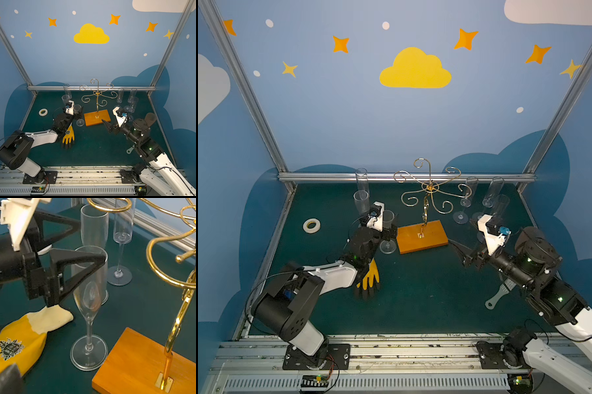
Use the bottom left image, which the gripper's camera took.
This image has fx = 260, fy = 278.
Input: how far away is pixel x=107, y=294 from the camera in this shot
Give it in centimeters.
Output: approx. 65 cm
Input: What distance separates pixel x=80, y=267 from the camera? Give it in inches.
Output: approx. 14 in
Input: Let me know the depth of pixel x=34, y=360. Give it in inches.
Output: approx. 20 in
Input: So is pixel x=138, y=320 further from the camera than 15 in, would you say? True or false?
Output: true
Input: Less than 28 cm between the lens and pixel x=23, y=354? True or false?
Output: false
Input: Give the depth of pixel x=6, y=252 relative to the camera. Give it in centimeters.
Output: approx. 32 cm
